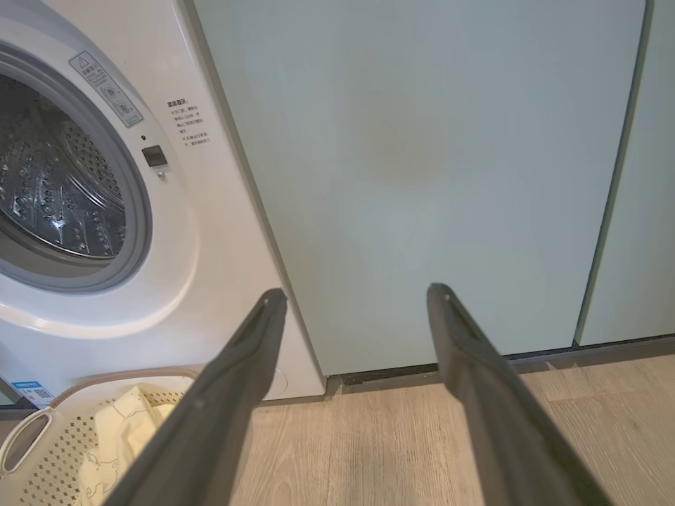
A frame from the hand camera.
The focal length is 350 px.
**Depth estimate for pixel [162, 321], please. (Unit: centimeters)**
Close to 53.3 centimeters.

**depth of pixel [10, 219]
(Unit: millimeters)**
Roughly 546 millimeters from the viewpoint.

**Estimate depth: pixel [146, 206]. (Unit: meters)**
Depth: 0.449 meters.

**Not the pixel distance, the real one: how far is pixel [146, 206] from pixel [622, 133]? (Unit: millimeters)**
Looks like 571 millimeters.

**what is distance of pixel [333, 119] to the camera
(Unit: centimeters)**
Somewhere near 36.0 centimeters.

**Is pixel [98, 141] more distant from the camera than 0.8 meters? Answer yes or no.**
No

